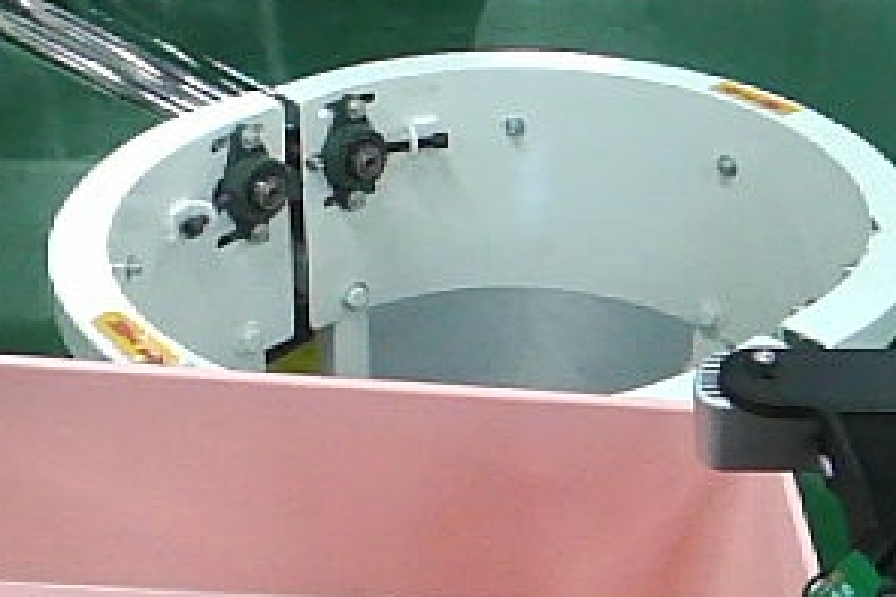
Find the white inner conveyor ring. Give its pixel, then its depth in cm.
(531, 213), 140.3 cm
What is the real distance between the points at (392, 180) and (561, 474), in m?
0.86
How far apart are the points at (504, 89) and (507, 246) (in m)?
0.16
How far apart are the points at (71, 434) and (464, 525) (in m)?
0.14
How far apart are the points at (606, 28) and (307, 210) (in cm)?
41.5
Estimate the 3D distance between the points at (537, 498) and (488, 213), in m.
0.90
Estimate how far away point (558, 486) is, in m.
0.52
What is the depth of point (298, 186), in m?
1.30
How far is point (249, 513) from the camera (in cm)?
51.7
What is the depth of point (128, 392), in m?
0.48
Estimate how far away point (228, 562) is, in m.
0.53
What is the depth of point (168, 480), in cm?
50.5
